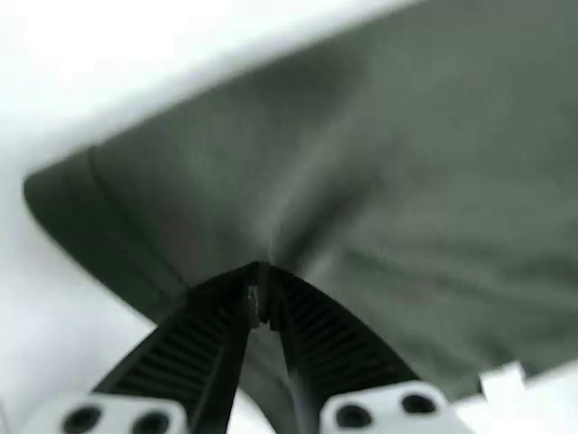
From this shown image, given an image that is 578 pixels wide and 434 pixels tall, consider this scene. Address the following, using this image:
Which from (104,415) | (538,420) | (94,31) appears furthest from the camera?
(538,420)

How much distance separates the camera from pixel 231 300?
0.372ft

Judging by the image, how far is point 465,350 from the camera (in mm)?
177

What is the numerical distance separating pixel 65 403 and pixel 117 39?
3.60 inches

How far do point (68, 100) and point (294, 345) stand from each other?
0.304ft

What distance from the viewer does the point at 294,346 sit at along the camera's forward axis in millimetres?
96

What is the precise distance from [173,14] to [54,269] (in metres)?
0.094

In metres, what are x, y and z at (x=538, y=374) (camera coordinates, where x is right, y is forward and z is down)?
(0.116, 0.190, 0.073)

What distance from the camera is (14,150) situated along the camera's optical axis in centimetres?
12.3

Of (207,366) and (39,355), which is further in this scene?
(39,355)

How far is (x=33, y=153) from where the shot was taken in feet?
0.405

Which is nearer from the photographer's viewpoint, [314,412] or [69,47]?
[314,412]

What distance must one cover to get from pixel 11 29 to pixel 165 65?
0.133 feet

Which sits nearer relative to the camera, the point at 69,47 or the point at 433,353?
the point at 69,47

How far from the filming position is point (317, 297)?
114 mm

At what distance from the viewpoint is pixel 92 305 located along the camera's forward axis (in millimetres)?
150

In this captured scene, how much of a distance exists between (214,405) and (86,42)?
3.92 inches

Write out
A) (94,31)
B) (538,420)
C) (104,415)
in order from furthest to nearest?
(538,420) → (94,31) → (104,415)

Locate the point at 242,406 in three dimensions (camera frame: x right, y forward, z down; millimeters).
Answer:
(-21, 189, 87)

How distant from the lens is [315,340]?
0.097 m

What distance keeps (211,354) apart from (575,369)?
186 mm

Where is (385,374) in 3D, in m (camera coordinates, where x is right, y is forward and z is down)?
(0.020, 0.085, 0.032)

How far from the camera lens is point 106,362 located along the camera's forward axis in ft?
0.534
